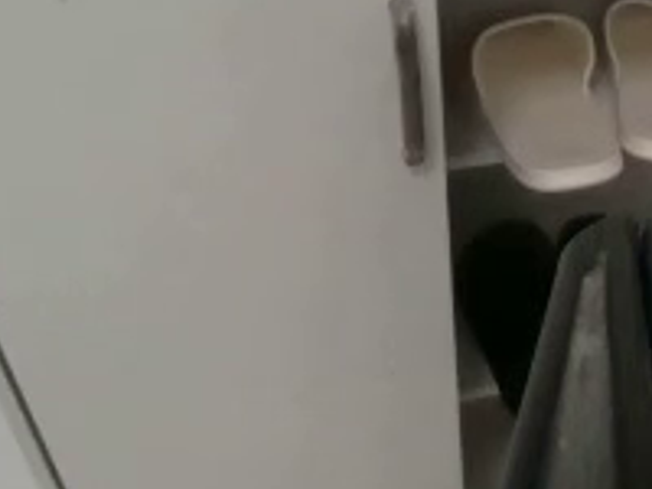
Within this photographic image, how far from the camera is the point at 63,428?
1.854 feet

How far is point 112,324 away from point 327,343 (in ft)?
0.336

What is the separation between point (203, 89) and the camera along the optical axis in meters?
0.457

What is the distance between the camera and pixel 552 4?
726 mm

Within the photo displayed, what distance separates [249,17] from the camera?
0.440 meters

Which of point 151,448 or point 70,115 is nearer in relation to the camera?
point 70,115

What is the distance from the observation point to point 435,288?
54.1cm

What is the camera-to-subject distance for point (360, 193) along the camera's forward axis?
49.8cm

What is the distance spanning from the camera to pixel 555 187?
0.535 metres

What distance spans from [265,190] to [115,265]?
0.247 ft

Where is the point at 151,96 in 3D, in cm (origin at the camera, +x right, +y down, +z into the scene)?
(-6.6, -5.9, 45.6)

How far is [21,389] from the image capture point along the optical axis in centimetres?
54.4

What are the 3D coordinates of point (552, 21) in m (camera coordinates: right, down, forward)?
(0.128, -0.126, 0.598)

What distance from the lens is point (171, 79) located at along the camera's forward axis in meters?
0.453

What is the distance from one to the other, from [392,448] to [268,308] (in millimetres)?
134

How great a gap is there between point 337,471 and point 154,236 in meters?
0.197

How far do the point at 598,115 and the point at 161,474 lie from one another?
0.995ft

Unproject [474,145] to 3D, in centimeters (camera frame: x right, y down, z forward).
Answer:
(8.1, -5.4, 57.9)
